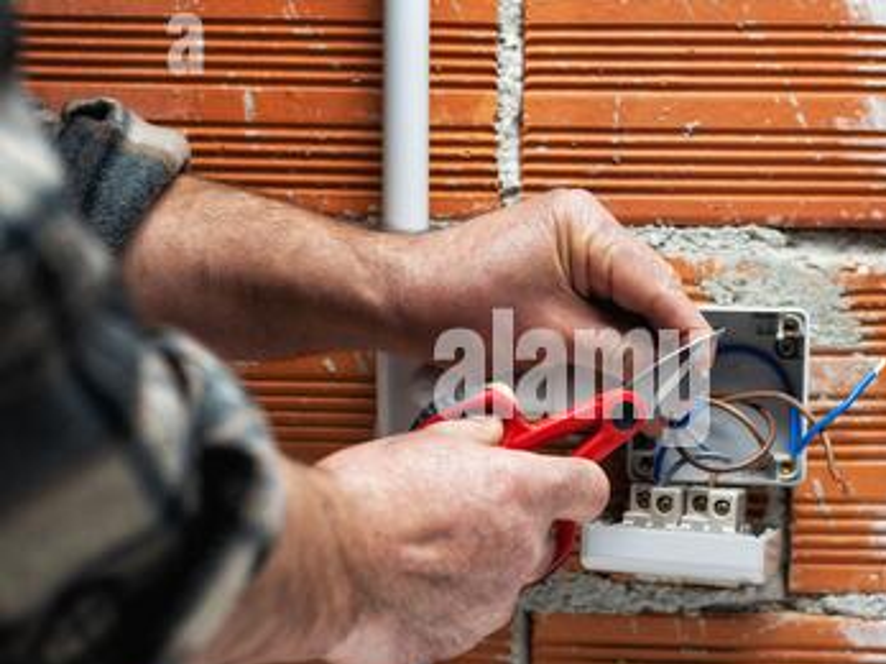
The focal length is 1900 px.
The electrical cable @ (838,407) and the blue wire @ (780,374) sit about 3.1 cm from each other.
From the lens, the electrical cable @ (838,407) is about 86.6 cm away.
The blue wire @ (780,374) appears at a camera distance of 86.8 cm.
